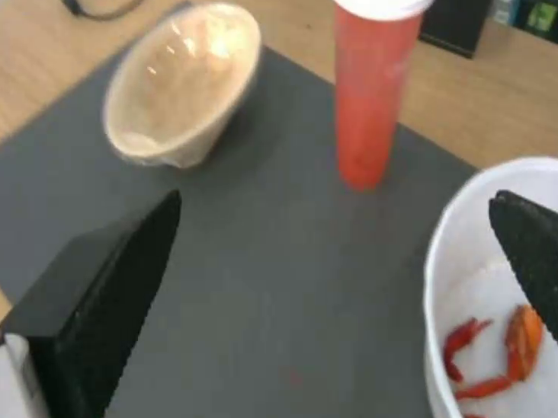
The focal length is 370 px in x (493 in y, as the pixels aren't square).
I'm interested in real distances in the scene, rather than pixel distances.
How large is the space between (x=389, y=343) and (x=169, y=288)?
0.214 meters

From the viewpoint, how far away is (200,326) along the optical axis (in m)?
0.351

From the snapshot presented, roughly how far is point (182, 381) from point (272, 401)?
0.080 meters

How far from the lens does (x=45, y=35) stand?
0.613 metres

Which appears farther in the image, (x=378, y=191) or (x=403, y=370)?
(x=378, y=191)

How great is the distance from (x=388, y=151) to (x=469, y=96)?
0.181 meters

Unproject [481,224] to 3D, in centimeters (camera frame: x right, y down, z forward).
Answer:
(17.1, 1.0, 30.0)

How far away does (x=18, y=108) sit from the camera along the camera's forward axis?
20.78 inches

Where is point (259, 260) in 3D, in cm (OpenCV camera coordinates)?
(-1.9, 4.0, 37.9)

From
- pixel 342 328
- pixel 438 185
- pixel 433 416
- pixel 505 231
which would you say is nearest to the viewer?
pixel 505 231

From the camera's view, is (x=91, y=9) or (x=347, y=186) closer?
(x=347, y=186)

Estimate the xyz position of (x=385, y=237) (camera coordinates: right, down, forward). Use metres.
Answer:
(0.111, 0.022, 0.379)

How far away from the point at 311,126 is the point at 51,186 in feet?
1.032

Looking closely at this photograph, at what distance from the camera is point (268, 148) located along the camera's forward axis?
0.454 m

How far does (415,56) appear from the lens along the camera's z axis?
1.717 feet

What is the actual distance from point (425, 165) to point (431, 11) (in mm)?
197

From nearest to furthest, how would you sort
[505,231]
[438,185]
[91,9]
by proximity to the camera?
[505,231] → [438,185] → [91,9]

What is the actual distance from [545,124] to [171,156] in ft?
1.476

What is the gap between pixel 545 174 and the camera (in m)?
0.293

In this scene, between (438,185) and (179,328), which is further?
(438,185)

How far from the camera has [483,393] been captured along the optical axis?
28.1cm

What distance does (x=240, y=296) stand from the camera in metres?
0.362

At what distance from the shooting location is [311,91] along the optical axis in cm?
49.9
